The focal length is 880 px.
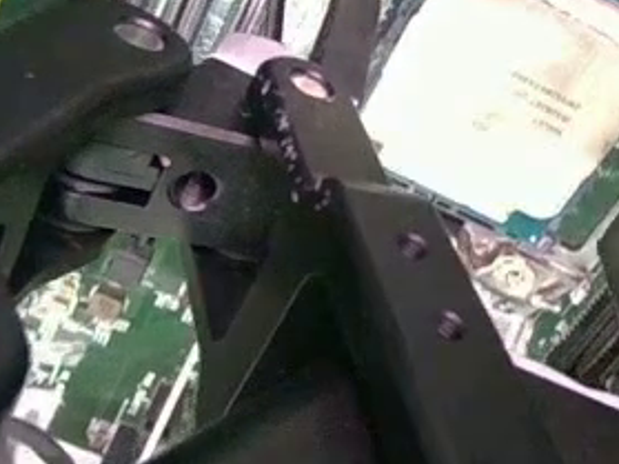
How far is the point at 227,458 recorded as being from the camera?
0.231ft

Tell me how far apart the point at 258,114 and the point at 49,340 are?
0.125 m

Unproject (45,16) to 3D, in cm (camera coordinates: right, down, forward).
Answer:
(-3.0, -2.5, 10.4)

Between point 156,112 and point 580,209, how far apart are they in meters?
0.096

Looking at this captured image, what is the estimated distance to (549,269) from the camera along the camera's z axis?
6.99 inches

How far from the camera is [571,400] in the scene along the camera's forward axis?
0.289 feet

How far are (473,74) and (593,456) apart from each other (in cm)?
8.5

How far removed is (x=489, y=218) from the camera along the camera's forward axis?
17.1cm

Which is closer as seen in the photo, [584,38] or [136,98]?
[136,98]

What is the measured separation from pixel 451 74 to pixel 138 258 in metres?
0.085

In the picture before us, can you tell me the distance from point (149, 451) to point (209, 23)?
121 mm

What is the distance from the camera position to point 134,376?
22.3 cm

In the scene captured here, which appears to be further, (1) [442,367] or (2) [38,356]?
(2) [38,356]

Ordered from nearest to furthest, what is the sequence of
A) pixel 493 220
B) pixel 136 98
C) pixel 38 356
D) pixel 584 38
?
pixel 136 98
pixel 584 38
pixel 493 220
pixel 38 356

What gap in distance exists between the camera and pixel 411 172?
167 mm

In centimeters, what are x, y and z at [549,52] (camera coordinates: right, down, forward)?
(4.1, -3.1, 14.7)

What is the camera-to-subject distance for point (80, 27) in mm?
105

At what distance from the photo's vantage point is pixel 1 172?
8.3cm

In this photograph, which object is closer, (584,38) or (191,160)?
(191,160)

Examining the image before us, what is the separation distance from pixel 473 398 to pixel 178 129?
0.052 m

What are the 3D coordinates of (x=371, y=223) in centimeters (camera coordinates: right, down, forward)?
(0.6, -0.1, 8.8)

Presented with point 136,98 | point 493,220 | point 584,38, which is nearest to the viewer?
point 136,98

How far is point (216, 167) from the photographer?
11.1cm
